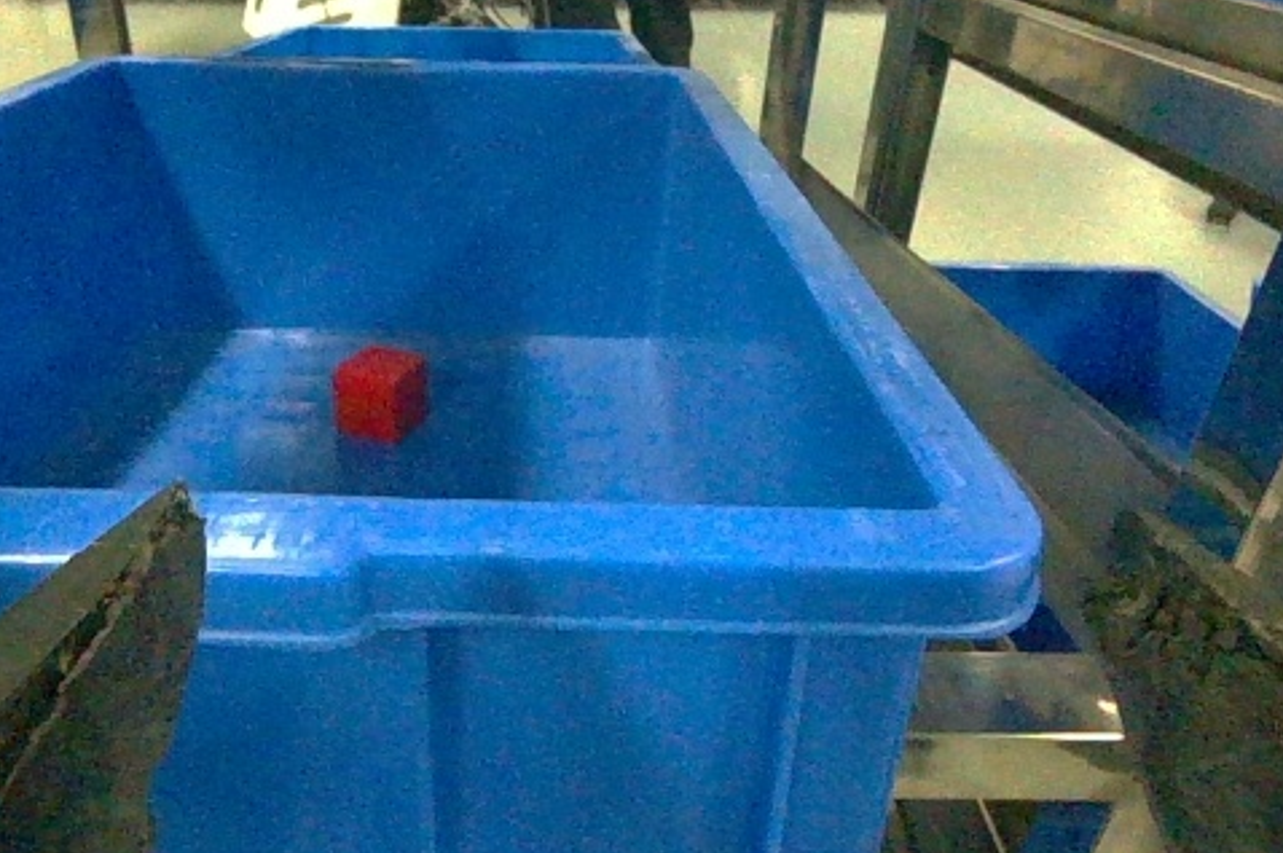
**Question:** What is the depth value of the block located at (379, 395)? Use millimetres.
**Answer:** 538

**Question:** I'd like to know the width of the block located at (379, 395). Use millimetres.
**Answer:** 46

